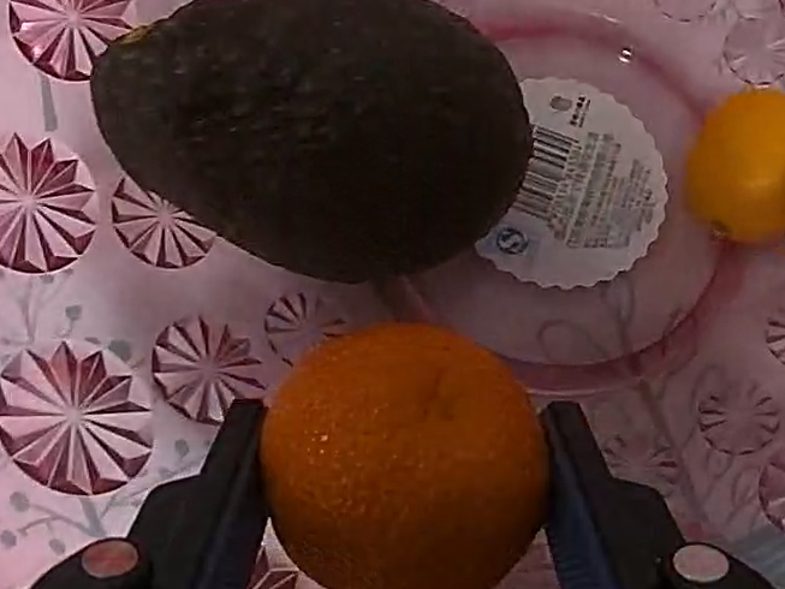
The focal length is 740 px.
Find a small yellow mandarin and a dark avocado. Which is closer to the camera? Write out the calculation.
Small yellow mandarin: pixel (749, 161), depth ≈ 14.1 cm
Dark avocado: pixel (313, 131), depth ≈ 11.5 cm
Comparison: 11.5 < 14.1
Closer: dark avocado
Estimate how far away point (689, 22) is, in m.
0.18
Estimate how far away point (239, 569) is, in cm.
8.9
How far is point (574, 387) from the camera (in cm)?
15.6
